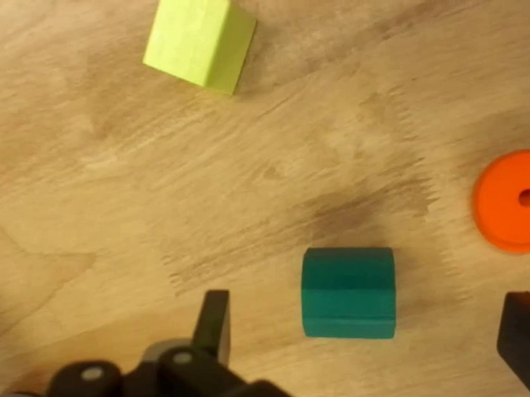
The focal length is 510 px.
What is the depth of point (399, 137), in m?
0.221
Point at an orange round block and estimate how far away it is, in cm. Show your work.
Location: (526, 186)
Edges: (524, 150), (524, 252)
Apparent size = 252 - 150 = 102 px
Real size: about 4.3 cm
Distance = focal length * real size / apparent size = 510 * 4.3 / 102 = 21.5 cm
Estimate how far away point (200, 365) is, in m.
0.113
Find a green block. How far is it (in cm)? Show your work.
Location: (348, 274)
Edges: (301, 293), (395, 293)
Apparent size = 395 - 301 = 94 px
Real size: about 3.7 cm
Distance = focal length * real size / apparent size = 510 * 3.7 / 94 = 20.1 cm
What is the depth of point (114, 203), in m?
0.254
